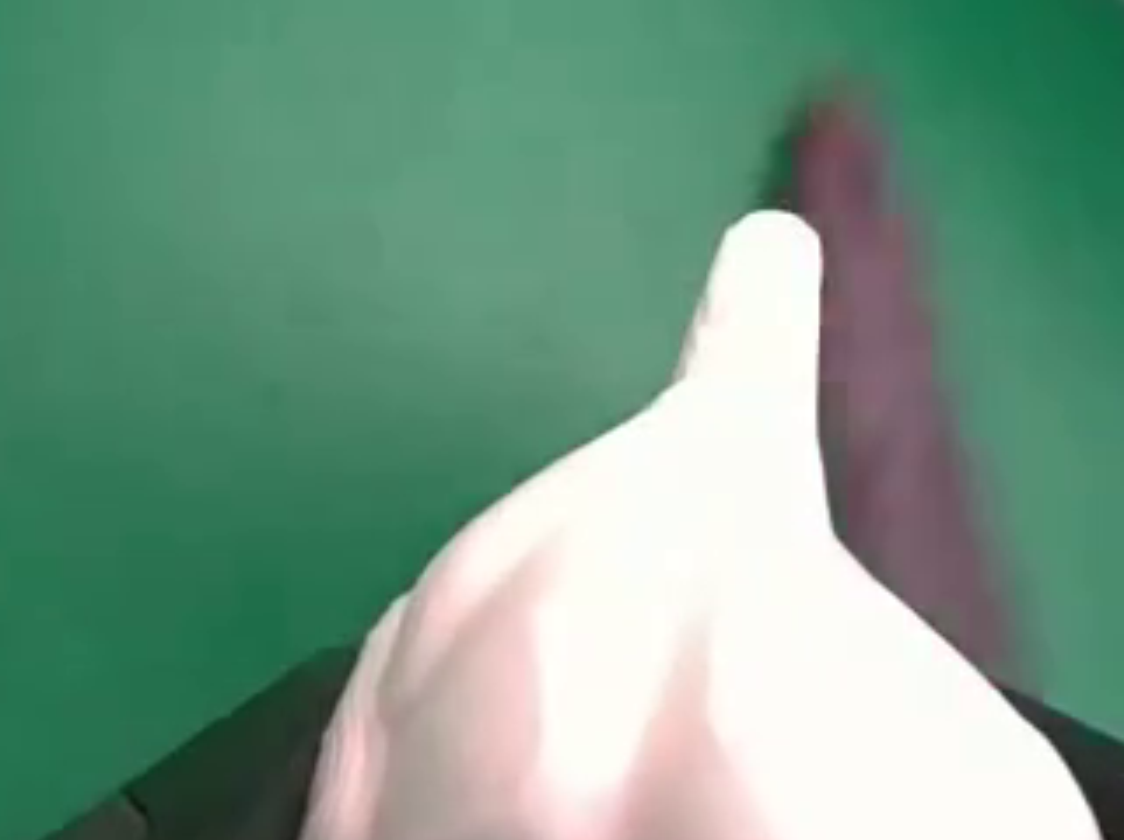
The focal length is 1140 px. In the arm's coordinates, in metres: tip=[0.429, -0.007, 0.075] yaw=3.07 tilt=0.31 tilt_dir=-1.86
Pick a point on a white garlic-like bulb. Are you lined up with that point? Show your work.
White garlic-like bulb: pixel (698, 820)
Where the gripper would land: (684, 708)
Gap right in the image ≈ -0.005 m
Gap up in the image ≈ 0.002 m
Image right, in the arm's axes = (cos(yaw), sin(yaw)) = (cos(3.07), sin(3.07)) = (-0.997, 0.072)
Image up, in the arm's axes = (-sin(yaw), cos(yaw)) = (-0.072, -0.997)
Move = gap right × image right + gap up × image up = -0.005 × (-0.997, 0.072) + 0.002 × (-0.072, -0.997) = (0.005, -0.002) m
New position = tip + move = (0.429, -0.007) + (0.005, -0.002) = (0.434, -0.009) m
Length of the move = √(0.005² + (-0.002)²) = 0.005 m
Lined up (within 0.02 m)? 0.005 < 0.02, so yes
